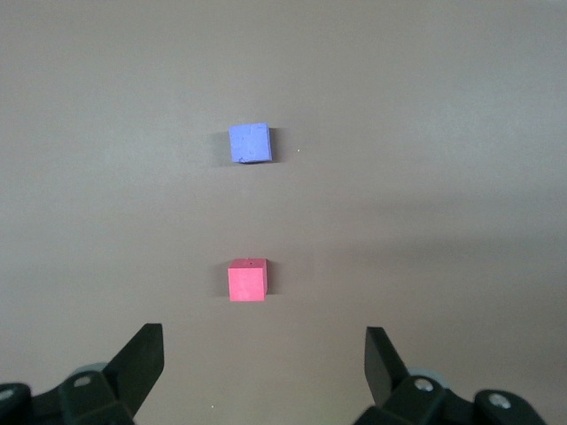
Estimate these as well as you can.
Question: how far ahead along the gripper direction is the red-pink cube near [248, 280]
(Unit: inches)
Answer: ~16.6 in.

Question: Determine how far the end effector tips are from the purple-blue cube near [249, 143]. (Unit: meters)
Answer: ~0.435 m.

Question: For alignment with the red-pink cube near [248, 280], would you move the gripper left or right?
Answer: Left.

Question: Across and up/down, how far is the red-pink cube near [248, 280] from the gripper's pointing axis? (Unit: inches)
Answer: 2.2 in left, 3.3 in down.

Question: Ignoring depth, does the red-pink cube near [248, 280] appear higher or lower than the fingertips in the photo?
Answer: Higher.

